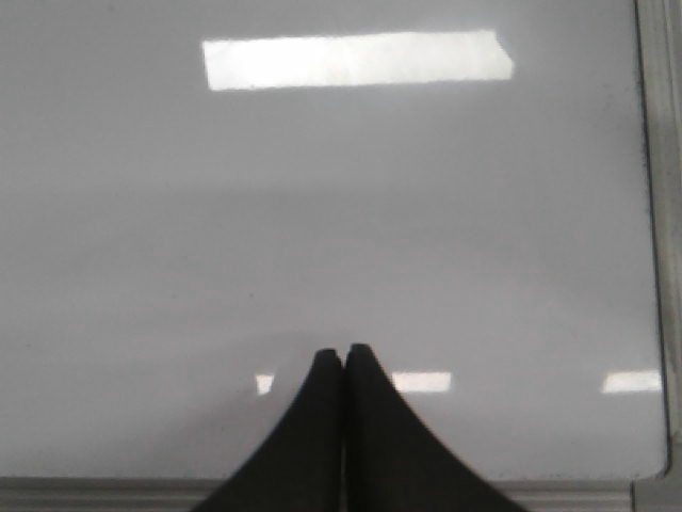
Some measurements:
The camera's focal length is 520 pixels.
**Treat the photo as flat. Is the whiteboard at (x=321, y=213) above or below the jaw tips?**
above

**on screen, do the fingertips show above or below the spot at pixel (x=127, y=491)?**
above

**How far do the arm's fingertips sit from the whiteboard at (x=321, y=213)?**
65 millimetres

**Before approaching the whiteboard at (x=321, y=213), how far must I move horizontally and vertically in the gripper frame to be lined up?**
7 millimetres to the left; 22 millimetres up

